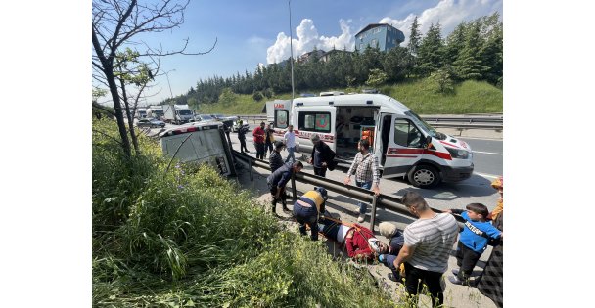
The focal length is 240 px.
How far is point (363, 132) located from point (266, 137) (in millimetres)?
3540

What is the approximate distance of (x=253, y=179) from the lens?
730 centimetres

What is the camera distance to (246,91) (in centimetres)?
6738

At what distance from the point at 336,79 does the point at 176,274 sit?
47247 millimetres

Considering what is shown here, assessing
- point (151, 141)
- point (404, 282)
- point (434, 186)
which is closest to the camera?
point (404, 282)

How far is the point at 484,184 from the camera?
6.36m

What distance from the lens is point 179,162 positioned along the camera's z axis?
5652 mm

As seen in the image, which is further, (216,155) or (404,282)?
(216,155)

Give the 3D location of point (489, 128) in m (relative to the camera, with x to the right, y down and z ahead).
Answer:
(10.04, -1.33, 12.79)

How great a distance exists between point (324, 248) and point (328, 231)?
2.52 ft

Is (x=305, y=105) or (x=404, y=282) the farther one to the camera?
(x=305, y=105)

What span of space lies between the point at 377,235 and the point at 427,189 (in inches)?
112

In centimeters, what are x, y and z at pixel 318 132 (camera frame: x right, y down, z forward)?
(69, -71, 803)

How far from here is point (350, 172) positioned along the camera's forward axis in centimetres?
474

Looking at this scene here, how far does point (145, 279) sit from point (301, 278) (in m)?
1.42

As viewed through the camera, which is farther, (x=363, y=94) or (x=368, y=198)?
(x=363, y=94)

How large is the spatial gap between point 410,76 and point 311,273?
40343mm

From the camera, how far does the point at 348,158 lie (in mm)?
7988

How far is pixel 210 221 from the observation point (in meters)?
2.95

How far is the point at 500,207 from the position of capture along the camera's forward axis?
305 centimetres

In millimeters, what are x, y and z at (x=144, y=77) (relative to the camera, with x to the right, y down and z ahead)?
(-2143, -1068, 3428)

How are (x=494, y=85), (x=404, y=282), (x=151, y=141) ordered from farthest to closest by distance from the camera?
(x=494, y=85) → (x=151, y=141) → (x=404, y=282)

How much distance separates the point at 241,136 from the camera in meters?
11.0
